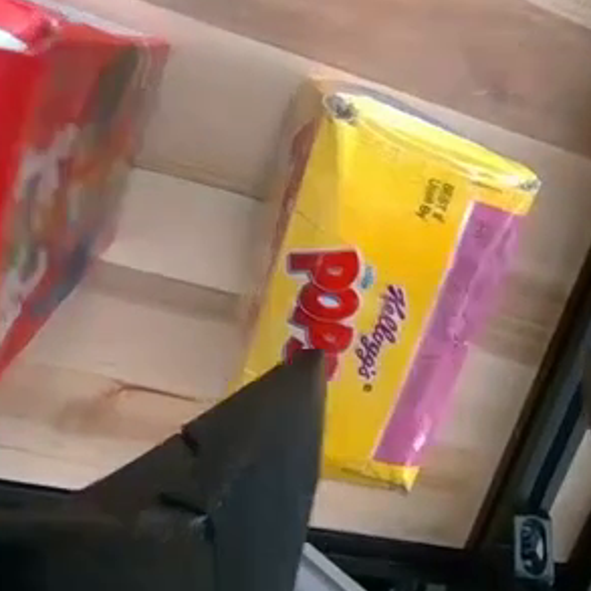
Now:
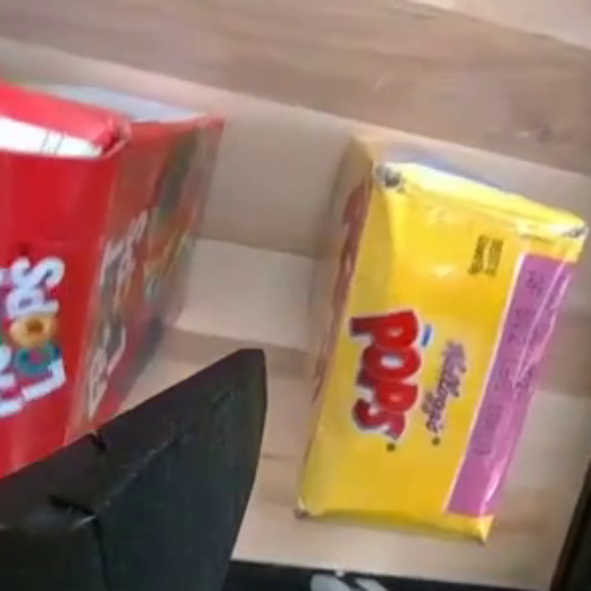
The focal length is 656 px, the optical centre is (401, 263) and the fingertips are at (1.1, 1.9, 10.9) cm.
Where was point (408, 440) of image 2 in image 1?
[339, 384]
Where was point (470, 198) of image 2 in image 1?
[424, 139]
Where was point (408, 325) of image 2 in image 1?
[349, 265]
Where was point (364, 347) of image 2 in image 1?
[301, 285]
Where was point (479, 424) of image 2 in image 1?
[412, 373]
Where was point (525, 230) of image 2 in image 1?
[477, 178]
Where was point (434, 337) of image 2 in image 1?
[374, 280]
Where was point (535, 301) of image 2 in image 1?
[480, 252]
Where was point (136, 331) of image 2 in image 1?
[58, 256]
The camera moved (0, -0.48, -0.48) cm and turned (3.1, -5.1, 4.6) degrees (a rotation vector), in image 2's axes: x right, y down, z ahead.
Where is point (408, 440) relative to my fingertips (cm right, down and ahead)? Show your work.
In image 1: (339, 384)
Lens distortion: small
Without the rotation = (339, 384) rotated by (-3.1, 5.1, -4.6) degrees = (409, 423)
Disparity in y = 423 - 440 = -17 px
Pixels from centre = 423 - 263 = 160 px
Depth = (focal length * move down - pixels from centre * move ahead) / disparity = (656 * (-0.48) - 160 * (-0.48)) / (-17) = (-314.88 - (-76.8)) / (-17) = -238.08 / (-17) = 14.0 cm
Right of the camera = (x - centre x) * depth / focal length = (408 - 401) * 14.0 / 656 = 0.1 cm
Down from the camera = (y - centre y) * depth / focal length = (440 - 263) * 14.0 / 656 = 3.8 cm
From the fingertips = (right, down, depth) - fingertips = (0.1, 3.8, 14.0) - (1.1, 1.9, 10.9) = (-1.0, 1.9, 3.1) cm
If I closed now, would that point be between the fingertips? no
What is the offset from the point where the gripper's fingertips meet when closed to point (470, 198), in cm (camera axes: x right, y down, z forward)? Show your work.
In image 1: (424, 139)
Lens distortion: small
Without the rotation = (424, 139) rotated by (-3.1, 5.1, -4.6) degrees = (474, 171)
Disparity in y = 171 - 198 = -27 px
Pixels from centre = 171 - 263 = -92 px
Depth = (focal length * move down - pixels from centre * move ahead) / disparity = (656 * (-0.48) - (-92) * (-0.48)) / (-27) = (-314.88 - 44.16) / (-27) = -359.04 / (-27) = 13.3 cm
Right of the camera = (x - centre x) * depth / focal length = (470 - 401) * 13.3 / 656 = 1.4 cm
Down from the camera = (y - centre y) * depth / focal length = (198 - 263) * 13.3 / 656 = -1.3 cm
From the fingertips = (right, down, depth) - fingertips = (1.4, -1.3, 13.3) - (1.1, 1.9, 10.9) = (0.3, -3.2, 2.4) cm
If I closed now, would that point be between the fingertips? no
